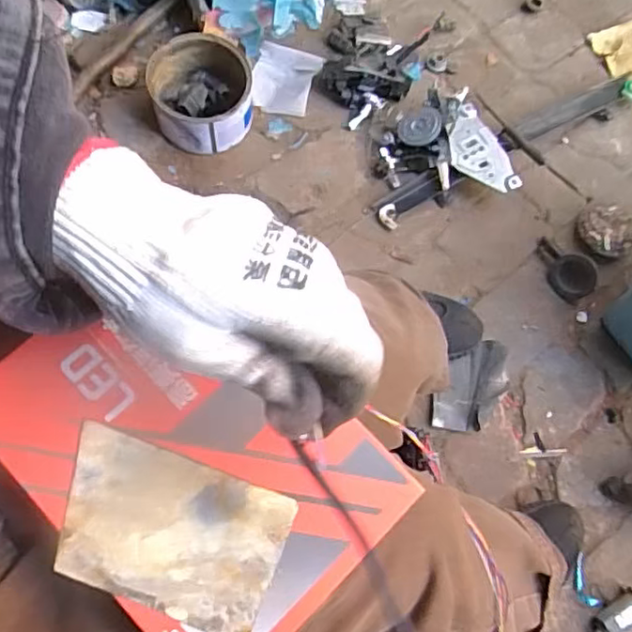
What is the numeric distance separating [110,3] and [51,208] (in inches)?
38.77

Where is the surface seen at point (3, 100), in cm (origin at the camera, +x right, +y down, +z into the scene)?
(-11.6, -8.0, 23.3)

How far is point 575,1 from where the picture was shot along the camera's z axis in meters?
1.14

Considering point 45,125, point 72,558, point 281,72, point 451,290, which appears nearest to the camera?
point 45,125

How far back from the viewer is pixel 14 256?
0.786 ft

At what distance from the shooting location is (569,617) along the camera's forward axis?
2.590ft

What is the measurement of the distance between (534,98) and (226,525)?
97.6 centimetres

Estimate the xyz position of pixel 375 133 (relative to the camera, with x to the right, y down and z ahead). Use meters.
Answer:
(0.097, -0.298, 1.016)

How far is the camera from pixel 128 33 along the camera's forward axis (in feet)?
3.44

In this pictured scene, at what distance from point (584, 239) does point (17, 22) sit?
887mm

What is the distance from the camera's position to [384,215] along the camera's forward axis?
968 mm

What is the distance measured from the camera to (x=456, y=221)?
38.35 inches

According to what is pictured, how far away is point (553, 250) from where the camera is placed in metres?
0.96

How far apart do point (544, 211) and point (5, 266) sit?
0.90 meters

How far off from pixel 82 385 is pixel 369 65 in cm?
85.7

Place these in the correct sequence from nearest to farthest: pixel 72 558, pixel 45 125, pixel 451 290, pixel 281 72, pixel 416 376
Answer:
pixel 45 125
pixel 72 558
pixel 416 376
pixel 451 290
pixel 281 72

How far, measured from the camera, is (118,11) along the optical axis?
1.06 meters

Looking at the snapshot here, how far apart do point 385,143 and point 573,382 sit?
47.0 centimetres

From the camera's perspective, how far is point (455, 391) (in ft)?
2.87

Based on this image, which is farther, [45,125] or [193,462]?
[193,462]

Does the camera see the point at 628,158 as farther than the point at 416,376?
Yes

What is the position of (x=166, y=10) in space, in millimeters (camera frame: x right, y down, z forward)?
(-248, -507, 1037)

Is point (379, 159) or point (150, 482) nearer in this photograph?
point (150, 482)
